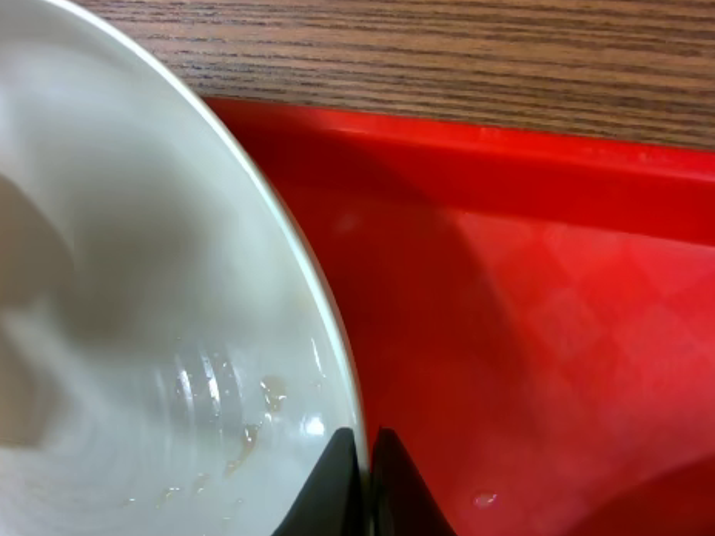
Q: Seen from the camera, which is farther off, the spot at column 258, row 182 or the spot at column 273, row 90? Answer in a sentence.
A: In terms of distance to the camera, between the spot at column 258, row 182 and the spot at column 273, row 90 the larger belongs to the spot at column 273, row 90.
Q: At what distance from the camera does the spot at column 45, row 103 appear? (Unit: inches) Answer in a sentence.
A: The depth of the spot at column 45, row 103 is 4.3 inches.
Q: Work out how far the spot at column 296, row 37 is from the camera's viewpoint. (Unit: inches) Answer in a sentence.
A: Measured from the camera, the spot at column 296, row 37 is 4.7 inches away.
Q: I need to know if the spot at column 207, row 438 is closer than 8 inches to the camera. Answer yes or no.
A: yes
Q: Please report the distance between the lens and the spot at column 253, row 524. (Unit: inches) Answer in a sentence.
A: The camera sees the spot at column 253, row 524 at a depth of 4.1 inches.
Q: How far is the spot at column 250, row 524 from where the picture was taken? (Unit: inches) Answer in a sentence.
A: The depth of the spot at column 250, row 524 is 4.1 inches.
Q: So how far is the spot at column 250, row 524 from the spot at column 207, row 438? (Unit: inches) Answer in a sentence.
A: The real-world distance between the spot at column 250, row 524 and the spot at column 207, row 438 is approximately 0.8 inches.
